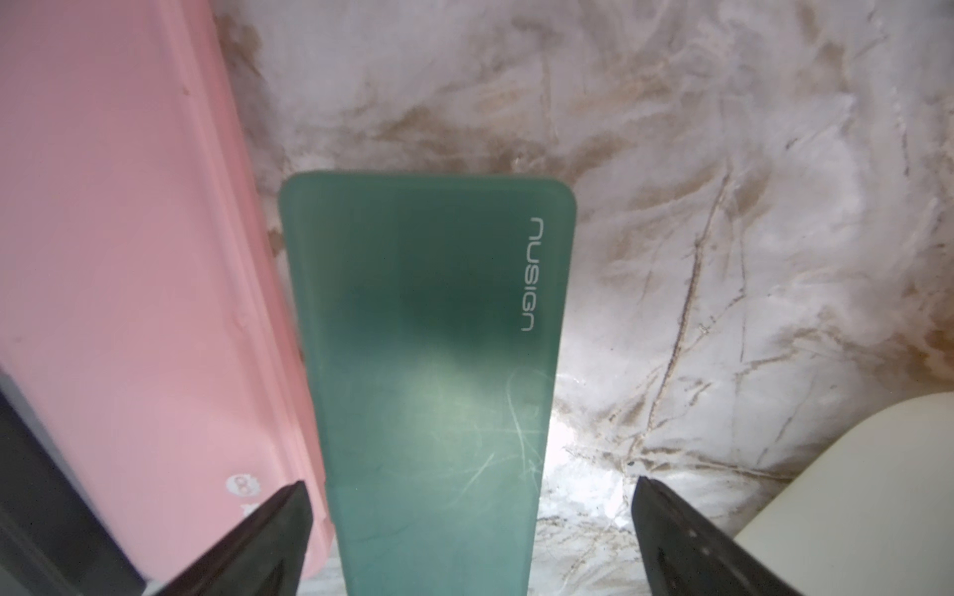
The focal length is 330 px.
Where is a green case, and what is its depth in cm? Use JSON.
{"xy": [429, 261], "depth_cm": 7.9}
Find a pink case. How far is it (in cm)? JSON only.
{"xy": [150, 358], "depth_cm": 9.3}
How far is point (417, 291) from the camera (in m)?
0.082
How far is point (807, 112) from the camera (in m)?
0.095
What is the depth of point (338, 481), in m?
0.103
